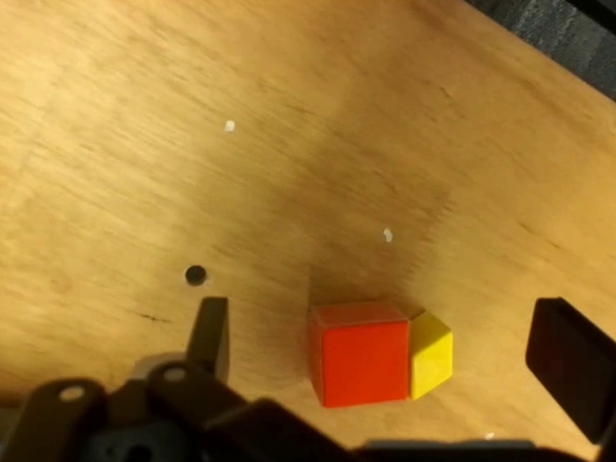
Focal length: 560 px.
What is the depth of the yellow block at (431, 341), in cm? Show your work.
True span ≈ 3.4 cm
Endpoints: (431, 313), (431, 390)
Apparent span = 390 − 313 = 77 px
Depth = focal length × true span ÷ apparent span = 560 × 3.4 ÷ 77 = 24.7 cm
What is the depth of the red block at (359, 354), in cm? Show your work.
True span ≈ 4.2 cm
Endpoints: (355, 303), (363, 403)
Apparent span = √((363 − 355)² + (403 − 303)²) = 100 px
Depth = focal length × true span ÷ apparent span = 560 × 4.2 ÷ 100 = 23.5 cm
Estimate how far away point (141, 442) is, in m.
0.112
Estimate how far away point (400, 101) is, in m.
0.234
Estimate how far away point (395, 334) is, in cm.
22.9
